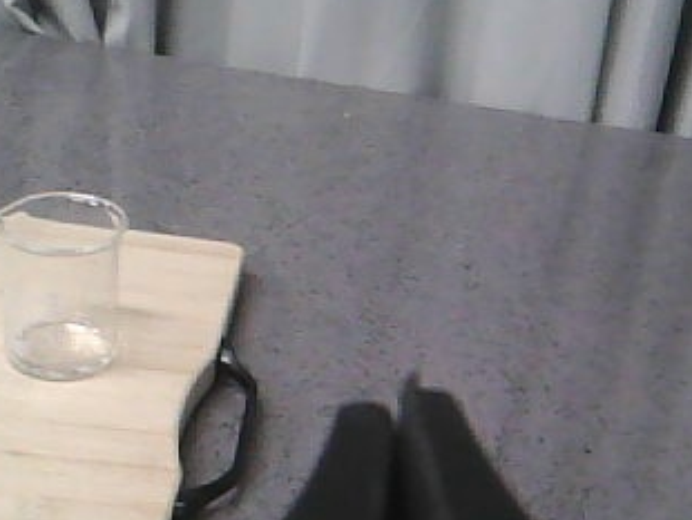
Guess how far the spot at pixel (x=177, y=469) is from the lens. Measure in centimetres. 40.6 centimetres.
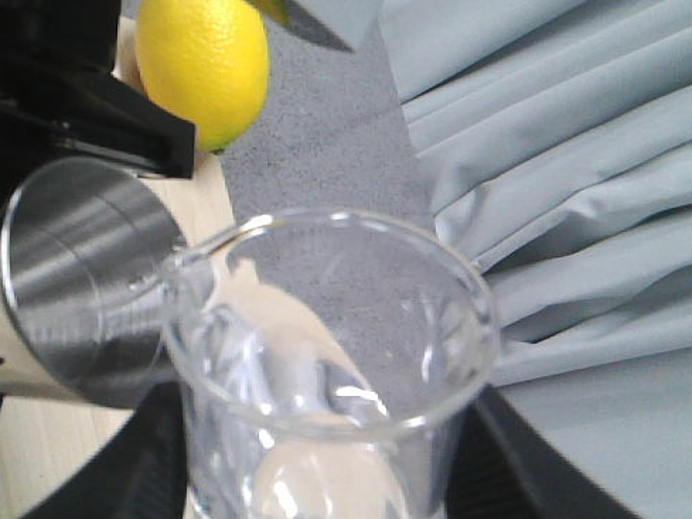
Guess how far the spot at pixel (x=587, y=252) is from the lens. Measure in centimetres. 58.5 centimetres.
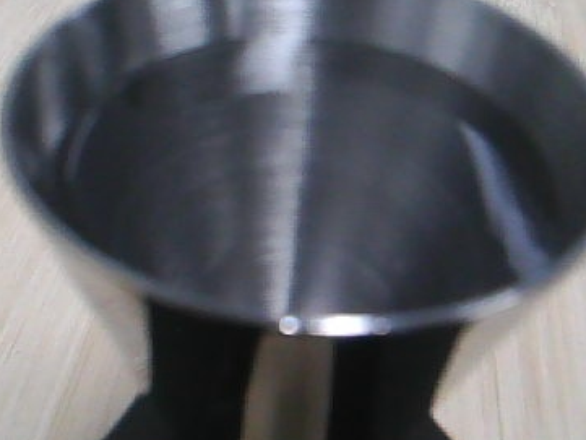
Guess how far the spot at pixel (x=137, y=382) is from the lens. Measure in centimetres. 18.0 centimetres.
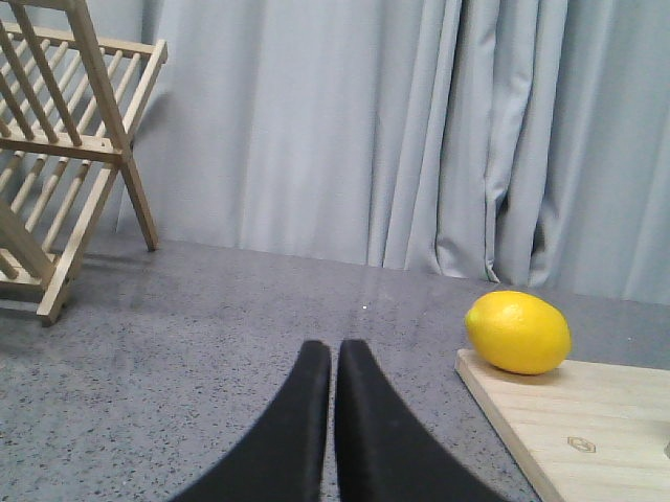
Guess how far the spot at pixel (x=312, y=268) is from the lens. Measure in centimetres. 72.3 centimetres.
